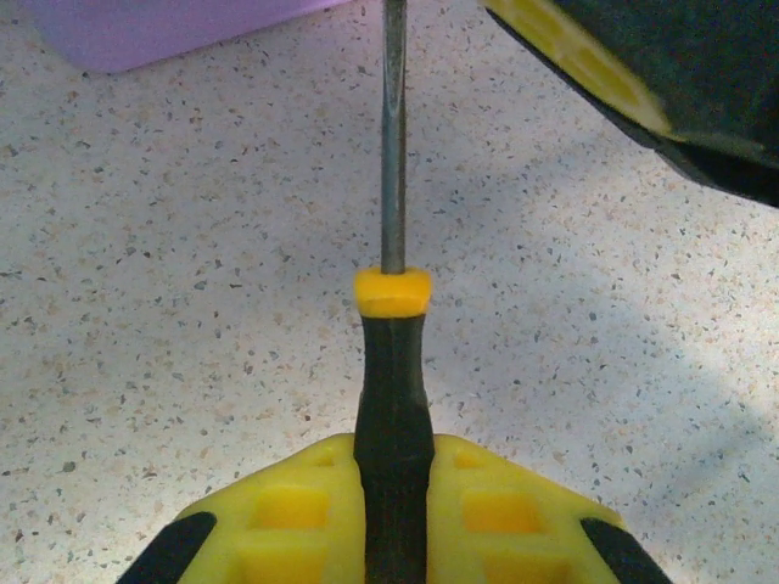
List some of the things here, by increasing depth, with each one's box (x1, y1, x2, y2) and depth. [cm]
1. black and yellow tool: [480, 0, 779, 207]; 4.4 cm
2. purple plastic container: [19, 0, 348, 73]; 15.0 cm

